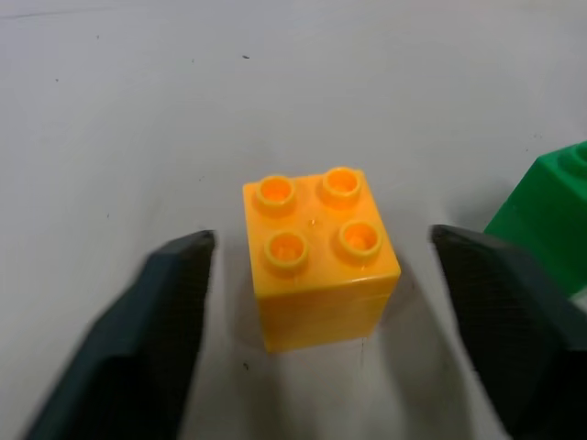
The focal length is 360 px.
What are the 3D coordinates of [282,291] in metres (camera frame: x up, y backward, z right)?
(-0.015, -0.076, -0.002)

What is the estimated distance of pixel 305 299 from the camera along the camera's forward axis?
80 millimetres

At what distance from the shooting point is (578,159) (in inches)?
3.56

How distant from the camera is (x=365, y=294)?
0.274ft

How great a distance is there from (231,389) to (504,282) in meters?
0.069

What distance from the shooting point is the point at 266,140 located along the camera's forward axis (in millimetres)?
148

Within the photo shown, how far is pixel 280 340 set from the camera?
0.298 feet

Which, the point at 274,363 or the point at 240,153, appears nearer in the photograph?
the point at 274,363

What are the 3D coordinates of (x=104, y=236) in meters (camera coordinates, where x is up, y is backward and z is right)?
(-0.005, -0.120, -0.063)

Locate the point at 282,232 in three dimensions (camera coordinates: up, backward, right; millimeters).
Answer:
(-2, -80, -3)

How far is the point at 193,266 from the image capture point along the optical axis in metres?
0.085

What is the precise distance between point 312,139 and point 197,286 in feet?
0.280

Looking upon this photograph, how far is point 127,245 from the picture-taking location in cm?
11.8

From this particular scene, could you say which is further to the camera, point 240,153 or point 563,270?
point 240,153

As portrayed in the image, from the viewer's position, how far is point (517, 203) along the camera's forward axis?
10.5 cm

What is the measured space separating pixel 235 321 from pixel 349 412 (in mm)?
39

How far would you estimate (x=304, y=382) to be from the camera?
3.73 inches

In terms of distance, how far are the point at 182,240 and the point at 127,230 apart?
1.57 inches

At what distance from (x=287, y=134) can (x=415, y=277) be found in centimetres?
7.8

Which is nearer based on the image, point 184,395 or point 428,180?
point 184,395
